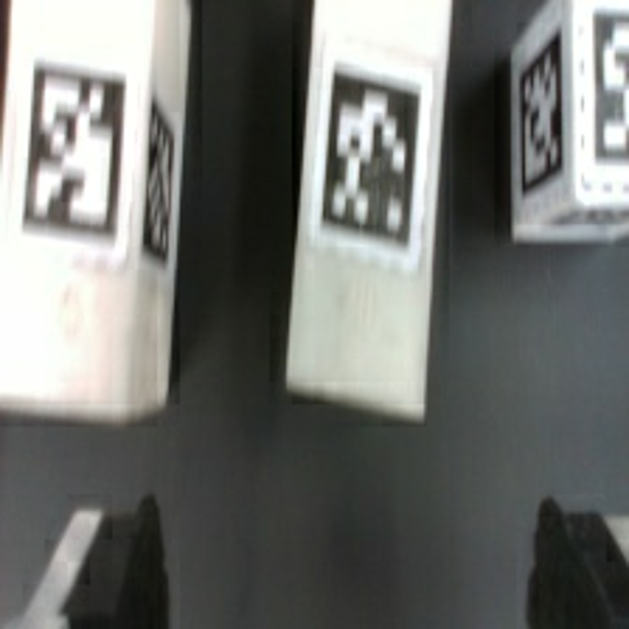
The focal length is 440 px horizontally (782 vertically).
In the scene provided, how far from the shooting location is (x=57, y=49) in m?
0.10

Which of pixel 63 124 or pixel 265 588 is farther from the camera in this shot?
pixel 265 588

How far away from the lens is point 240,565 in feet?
0.42

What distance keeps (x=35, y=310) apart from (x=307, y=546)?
0.253 ft

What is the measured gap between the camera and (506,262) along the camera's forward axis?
13.3 cm

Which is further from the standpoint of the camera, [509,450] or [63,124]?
[509,450]

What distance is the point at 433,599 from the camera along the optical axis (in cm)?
13.0

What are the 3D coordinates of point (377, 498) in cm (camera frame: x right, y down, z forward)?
(1.7, 3.1, 13.0)

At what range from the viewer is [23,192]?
0.10 metres

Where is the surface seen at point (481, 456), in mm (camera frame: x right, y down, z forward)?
(48, 24, 131)

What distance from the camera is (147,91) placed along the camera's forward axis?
100 mm

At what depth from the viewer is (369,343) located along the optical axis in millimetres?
101

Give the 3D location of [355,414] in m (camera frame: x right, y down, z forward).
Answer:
(0.011, 0.017, 0.130)

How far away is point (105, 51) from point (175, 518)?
0.236 ft

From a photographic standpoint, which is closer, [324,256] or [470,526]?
[324,256]

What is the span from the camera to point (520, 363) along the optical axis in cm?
13.2

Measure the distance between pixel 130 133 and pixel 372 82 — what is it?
2.16 inches

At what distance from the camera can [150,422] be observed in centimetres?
12.8

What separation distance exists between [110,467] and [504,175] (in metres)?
0.12

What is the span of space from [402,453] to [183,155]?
8.1 centimetres
